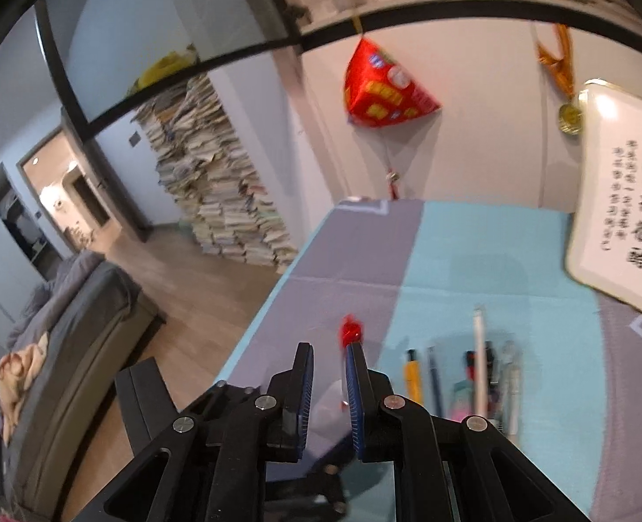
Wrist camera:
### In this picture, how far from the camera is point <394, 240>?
38 centimeters

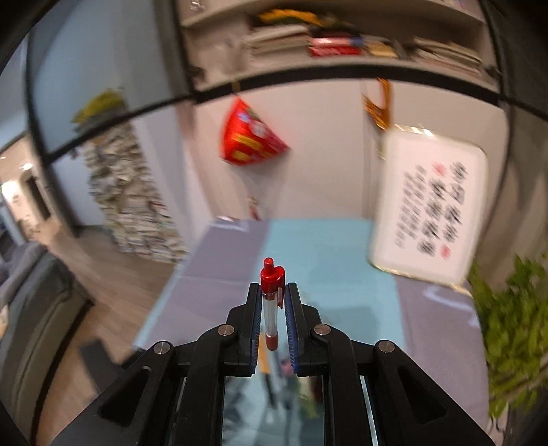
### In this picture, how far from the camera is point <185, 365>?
6 centimeters

